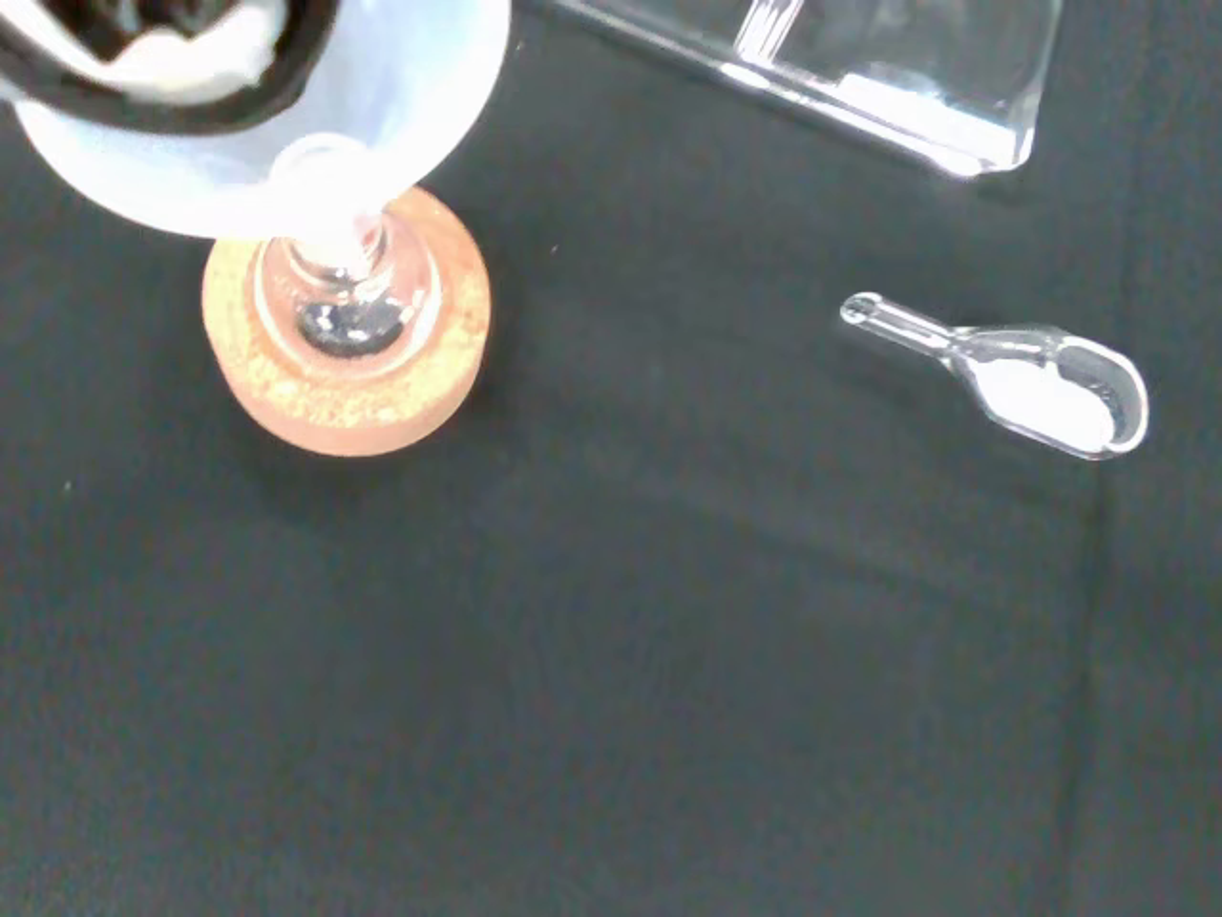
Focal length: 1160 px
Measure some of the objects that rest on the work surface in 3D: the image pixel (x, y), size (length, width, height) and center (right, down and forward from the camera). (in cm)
clear plastic scoop: [1053, 386]; [10.7, 3.2, 1.8]; [12.9, -2.9, 39.0] cm

